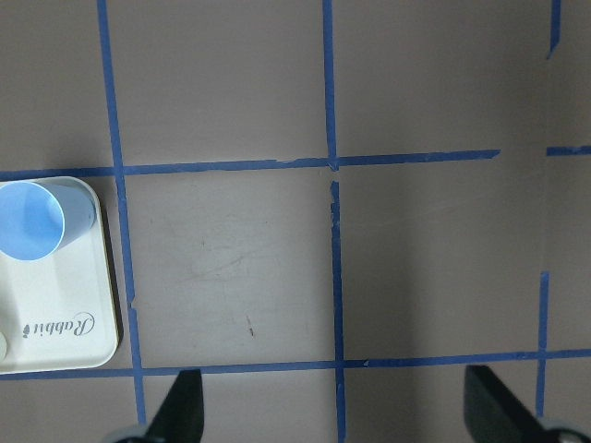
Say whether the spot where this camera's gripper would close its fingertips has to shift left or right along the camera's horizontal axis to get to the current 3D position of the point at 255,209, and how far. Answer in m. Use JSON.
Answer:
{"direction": "left", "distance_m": 0.062}

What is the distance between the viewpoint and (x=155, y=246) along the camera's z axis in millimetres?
494

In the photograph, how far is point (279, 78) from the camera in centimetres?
46.6

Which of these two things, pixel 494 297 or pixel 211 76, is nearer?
pixel 211 76

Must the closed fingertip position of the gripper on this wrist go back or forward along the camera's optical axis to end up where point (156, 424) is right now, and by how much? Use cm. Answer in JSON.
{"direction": "back", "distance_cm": 4.8}

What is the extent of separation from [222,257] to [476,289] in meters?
0.299

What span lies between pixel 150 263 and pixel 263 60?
10.36 inches

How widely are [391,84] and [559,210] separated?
0.241 m

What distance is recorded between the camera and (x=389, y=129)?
1.555 feet

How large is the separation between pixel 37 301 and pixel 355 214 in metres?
0.387

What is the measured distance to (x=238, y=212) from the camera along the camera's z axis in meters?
0.488

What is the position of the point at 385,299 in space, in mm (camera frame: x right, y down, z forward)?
(101, 93, 502)

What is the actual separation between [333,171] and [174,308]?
247mm

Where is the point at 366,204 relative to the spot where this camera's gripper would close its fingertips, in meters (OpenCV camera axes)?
(0.064, -0.077, 0.325)

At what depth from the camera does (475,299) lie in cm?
50.2

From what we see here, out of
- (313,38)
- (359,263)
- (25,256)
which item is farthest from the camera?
(359,263)

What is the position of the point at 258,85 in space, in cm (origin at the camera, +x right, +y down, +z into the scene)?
(-4.5, -14.8, 46.7)

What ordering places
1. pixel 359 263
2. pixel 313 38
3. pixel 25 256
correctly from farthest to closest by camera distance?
pixel 359 263 > pixel 313 38 > pixel 25 256

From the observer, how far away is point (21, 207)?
447mm

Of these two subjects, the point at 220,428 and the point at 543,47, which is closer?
the point at 543,47

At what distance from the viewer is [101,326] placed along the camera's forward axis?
50.6cm

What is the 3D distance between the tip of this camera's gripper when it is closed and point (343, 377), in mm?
382

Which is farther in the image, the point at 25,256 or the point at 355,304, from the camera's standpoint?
the point at 355,304

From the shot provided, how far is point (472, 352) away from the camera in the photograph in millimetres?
512

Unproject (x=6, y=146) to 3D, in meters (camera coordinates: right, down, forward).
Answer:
(-0.329, -0.084, 0.477)

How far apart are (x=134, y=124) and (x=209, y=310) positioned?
0.751 ft

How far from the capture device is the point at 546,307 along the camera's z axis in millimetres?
504
